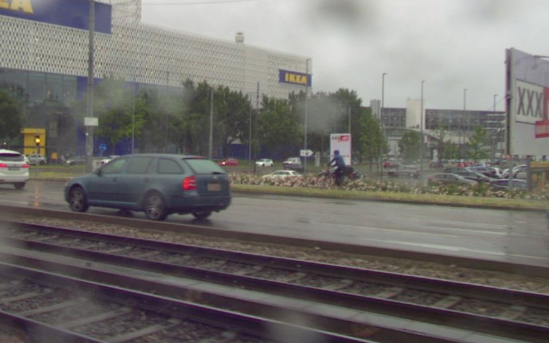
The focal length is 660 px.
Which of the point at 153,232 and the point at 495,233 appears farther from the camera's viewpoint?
the point at 495,233

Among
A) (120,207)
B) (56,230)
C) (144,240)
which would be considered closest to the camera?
(144,240)

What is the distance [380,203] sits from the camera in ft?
84.8

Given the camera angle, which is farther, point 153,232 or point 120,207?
point 120,207

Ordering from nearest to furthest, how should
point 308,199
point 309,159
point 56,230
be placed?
point 56,230 → point 308,199 → point 309,159

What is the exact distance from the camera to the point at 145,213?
1414cm

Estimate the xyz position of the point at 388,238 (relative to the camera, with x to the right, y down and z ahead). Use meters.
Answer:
(2.13, 1.26, 13.64)

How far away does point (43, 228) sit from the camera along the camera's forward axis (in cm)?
1406

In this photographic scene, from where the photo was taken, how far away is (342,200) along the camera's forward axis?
26.8m

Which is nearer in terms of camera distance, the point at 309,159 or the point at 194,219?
the point at 194,219

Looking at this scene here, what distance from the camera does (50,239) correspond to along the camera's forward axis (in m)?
12.4

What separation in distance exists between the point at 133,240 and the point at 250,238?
240 cm

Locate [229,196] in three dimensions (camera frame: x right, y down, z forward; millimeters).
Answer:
(-924, 481, 13162)

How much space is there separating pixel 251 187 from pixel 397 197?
725 inches

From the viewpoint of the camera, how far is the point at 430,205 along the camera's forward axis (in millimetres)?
24920

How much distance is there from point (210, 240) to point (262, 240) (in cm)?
121

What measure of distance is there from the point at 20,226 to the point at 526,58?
23.0m

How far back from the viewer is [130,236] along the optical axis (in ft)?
42.1

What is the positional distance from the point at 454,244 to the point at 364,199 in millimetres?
13421

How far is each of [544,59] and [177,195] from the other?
22.3m

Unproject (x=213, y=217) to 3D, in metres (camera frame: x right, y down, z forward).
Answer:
(-1.24, 0.89, 13.19)

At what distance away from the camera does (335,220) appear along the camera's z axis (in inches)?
722

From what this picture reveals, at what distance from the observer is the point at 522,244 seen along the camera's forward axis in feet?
45.1
